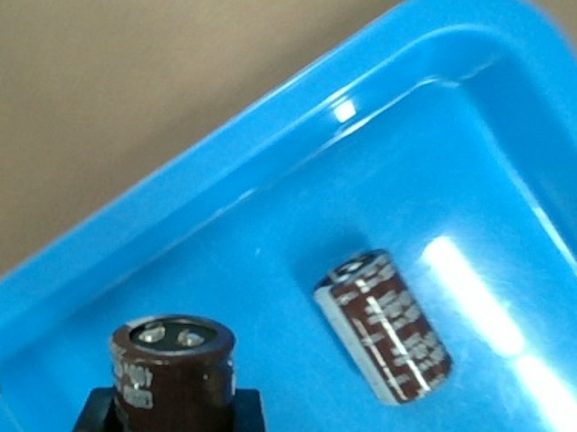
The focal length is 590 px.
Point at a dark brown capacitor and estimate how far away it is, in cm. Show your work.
Position in the image: (364, 296)
Endpoints: (343, 263), (424, 396)
Apparent size = √((424 − 343)² + (396 − 263)²) = 156 px
True size ≈ 5.1 cm
Distance from the camera = focal length × true size ÷ apparent size = 590 × 5.1 ÷ 156 = 19.3 cm
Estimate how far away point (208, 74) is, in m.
0.22
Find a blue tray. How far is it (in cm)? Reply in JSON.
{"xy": [452, 141], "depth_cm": 21.3}
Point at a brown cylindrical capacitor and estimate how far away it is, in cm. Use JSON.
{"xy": [173, 367], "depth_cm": 13.1}
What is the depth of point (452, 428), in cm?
22.2
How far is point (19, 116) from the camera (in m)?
0.23
